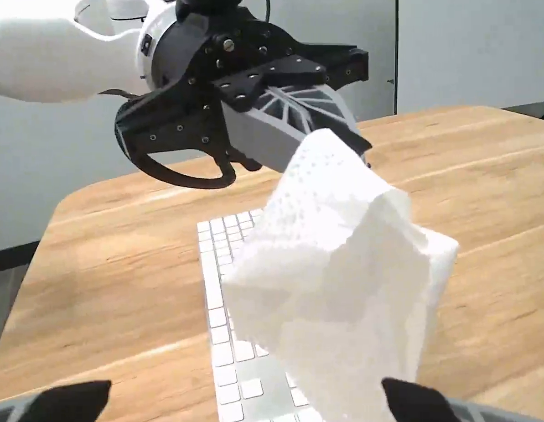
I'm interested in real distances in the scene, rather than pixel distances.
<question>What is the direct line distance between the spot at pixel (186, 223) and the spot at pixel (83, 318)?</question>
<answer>Estimated: 21.2 cm.</answer>
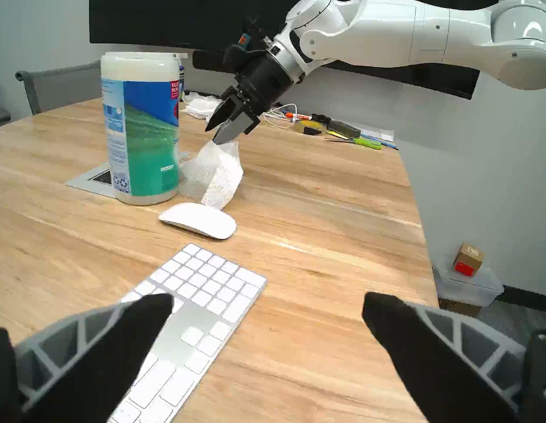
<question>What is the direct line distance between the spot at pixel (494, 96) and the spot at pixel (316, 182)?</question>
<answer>Estimated: 100.5 cm.</answer>
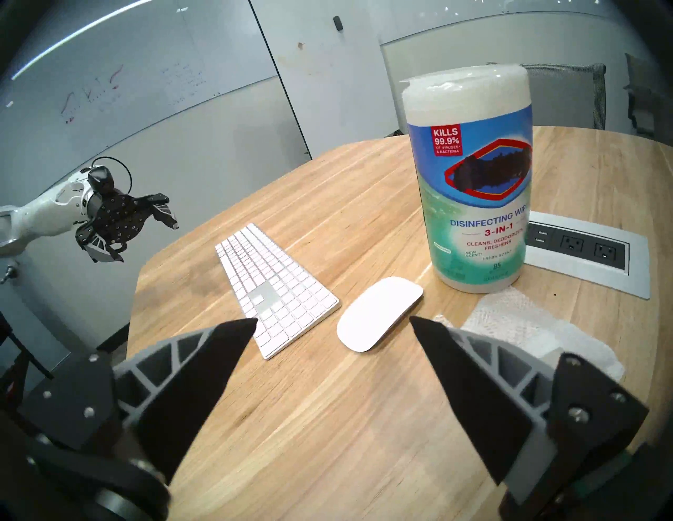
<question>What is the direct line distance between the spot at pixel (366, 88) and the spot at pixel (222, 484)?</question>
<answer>Estimated: 283.4 cm.</answer>
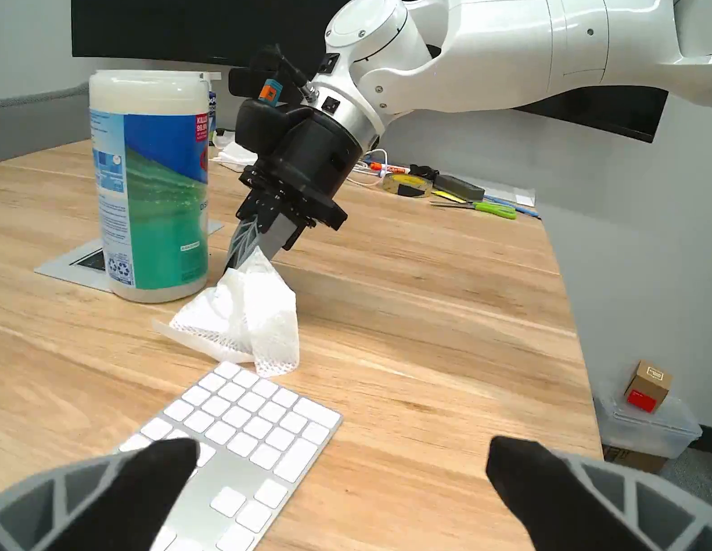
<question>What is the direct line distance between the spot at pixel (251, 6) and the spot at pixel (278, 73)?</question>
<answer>Estimated: 94.6 cm.</answer>
